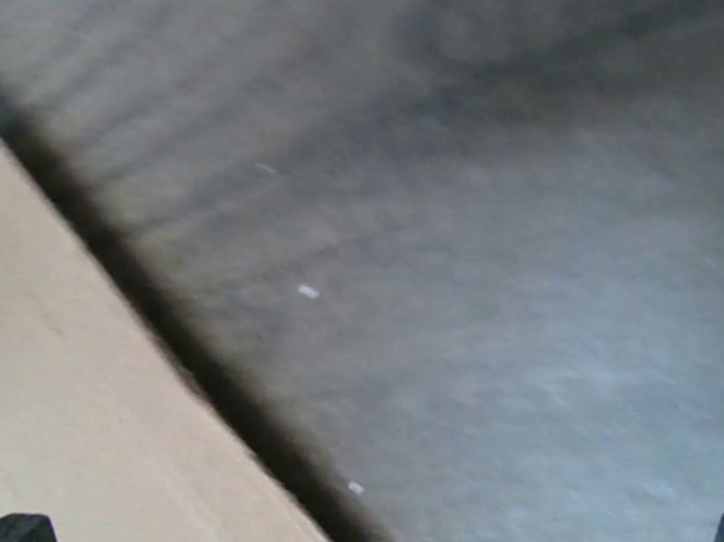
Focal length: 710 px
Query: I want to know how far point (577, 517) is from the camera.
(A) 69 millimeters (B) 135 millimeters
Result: B
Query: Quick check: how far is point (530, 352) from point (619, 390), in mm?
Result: 17 millimeters
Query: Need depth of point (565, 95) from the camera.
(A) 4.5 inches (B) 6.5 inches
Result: A
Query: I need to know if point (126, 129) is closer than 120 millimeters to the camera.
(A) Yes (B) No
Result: B
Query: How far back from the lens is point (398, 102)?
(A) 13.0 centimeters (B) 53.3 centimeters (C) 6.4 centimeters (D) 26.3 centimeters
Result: A
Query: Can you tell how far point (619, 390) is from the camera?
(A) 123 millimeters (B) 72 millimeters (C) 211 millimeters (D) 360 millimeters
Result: A
